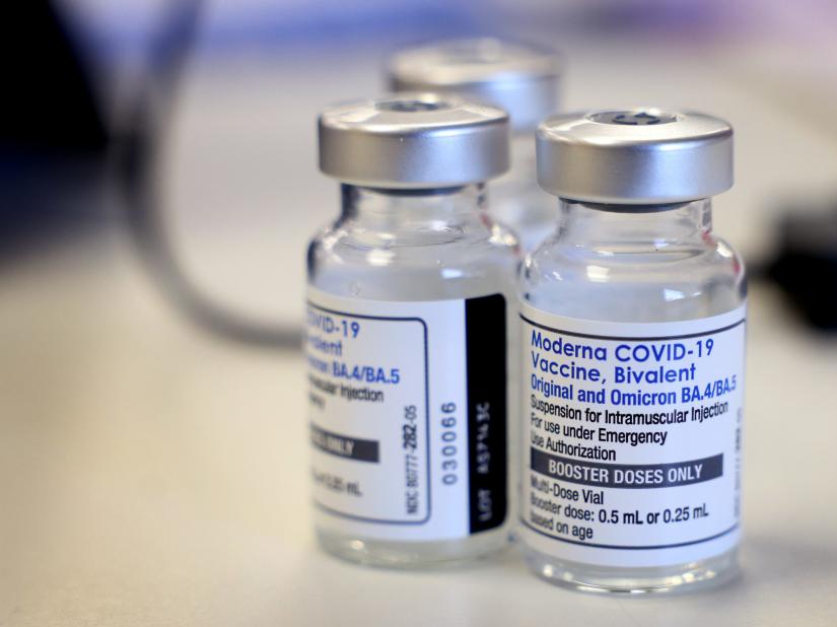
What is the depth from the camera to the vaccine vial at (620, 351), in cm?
21.3
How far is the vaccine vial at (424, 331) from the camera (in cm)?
22.1
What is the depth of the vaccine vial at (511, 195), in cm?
26.1
